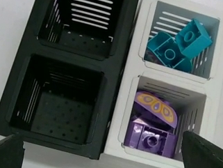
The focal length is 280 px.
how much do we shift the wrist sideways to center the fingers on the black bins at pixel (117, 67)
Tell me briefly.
Around 0.012 metres to the right.
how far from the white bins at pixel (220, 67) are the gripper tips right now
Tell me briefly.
The fingertips are 0.201 metres from the white bins at pixel (220, 67).
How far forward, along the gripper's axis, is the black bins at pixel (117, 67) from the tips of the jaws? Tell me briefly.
0.129 metres ahead.
